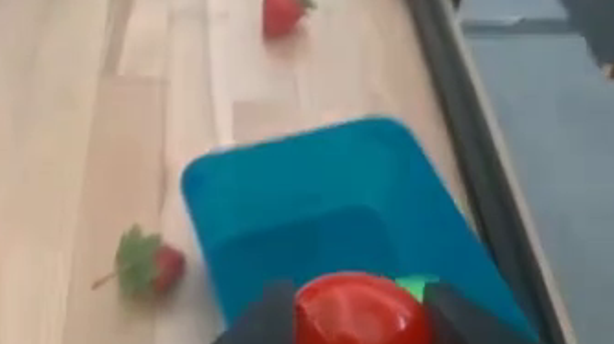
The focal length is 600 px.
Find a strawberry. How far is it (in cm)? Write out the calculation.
Pixel: (289, 2)
Endpoints: (263, 3), (310, 9)
Apparent size = sqrt((310 - 263)^2 + (9 - 3)^2) = 47 px
Real size ≈ 3.5 cm
Distance = focal length * real size / apparent size = 600 * 3.5 / 47 = 44.7 cm
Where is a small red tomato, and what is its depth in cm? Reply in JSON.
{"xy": [363, 333], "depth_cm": 9.5}
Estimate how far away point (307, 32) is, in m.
0.46
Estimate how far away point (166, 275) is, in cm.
31.5
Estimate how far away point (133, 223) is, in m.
0.35
